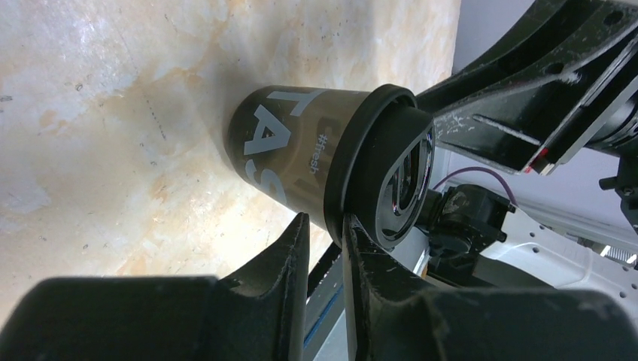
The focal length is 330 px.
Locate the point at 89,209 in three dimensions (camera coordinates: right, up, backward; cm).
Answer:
(-10.5, -1.3, -14.4)

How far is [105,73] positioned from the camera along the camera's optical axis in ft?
0.43

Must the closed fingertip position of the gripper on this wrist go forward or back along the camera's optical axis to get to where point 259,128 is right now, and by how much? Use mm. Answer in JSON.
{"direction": "forward", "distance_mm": 33}

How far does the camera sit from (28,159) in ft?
0.40

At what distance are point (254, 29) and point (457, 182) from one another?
27.35 inches

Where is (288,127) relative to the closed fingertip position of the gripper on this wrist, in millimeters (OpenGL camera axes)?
(-19, 47, -21)

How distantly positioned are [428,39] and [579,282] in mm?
357

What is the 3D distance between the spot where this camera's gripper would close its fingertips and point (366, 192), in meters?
0.02

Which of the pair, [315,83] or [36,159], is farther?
[315,83]

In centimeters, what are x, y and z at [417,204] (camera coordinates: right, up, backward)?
(5.5, -1.4, -19.3)

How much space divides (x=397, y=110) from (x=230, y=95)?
0.10 meters

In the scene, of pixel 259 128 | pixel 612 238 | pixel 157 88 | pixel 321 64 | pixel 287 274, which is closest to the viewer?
pixel 287 274

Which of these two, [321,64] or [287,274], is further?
[321,64]

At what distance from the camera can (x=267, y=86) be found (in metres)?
0.21

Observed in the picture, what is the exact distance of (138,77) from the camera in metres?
0.14

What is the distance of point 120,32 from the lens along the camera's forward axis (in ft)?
0.43

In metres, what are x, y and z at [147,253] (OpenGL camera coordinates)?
(-0.097, -0.040, -0.177)

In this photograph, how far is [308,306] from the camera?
37.8 cm

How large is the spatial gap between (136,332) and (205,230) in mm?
187

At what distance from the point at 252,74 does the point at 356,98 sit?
0.243 feet

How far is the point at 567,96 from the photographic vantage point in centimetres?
18.3

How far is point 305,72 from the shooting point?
24.0cm

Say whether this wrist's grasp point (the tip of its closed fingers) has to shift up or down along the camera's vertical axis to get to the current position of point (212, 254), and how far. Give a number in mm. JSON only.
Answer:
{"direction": "down", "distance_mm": 31}

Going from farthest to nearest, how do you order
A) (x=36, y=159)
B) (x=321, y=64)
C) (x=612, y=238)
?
(x=612, y=238), (x=321, y=64), (x=36, y=159)

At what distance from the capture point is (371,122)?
14.9 cm

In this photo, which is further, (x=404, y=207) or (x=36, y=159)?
(x=404, y=207)

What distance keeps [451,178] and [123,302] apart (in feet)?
2.68
